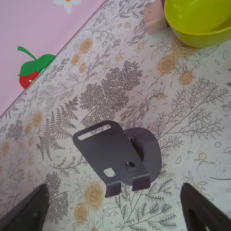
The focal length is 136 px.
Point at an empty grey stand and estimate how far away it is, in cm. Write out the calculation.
Position in the image: (107, 151)
Edge pixels: (105, 120), (136, 190)
Apparent size = √((136 − 105)² + (190 − 120)²) = 77 px
True size ≈ 8.2 cm
Depth = focal length × true size ÷ apparent size = 136 × 8.2 ÷ 77 = 14.5 cm
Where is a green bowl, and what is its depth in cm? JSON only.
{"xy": [212, 19], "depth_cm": 19.9}
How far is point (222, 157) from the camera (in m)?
0.167
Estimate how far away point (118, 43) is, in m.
0.286
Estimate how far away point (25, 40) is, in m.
0.350
